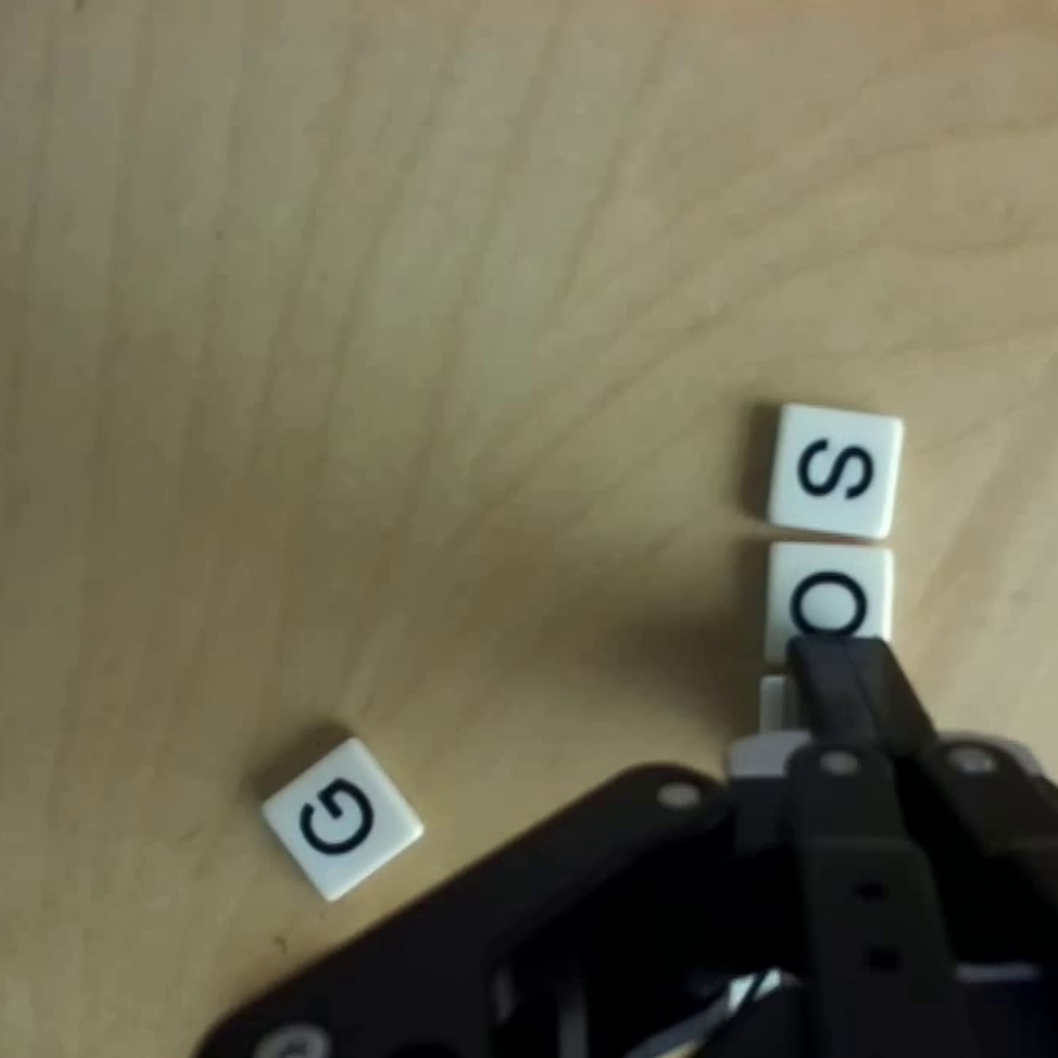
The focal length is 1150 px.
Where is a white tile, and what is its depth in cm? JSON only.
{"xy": [341, 818], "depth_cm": 17.5}
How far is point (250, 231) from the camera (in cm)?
18.0
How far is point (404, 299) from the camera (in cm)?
17.9
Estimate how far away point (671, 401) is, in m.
0.178
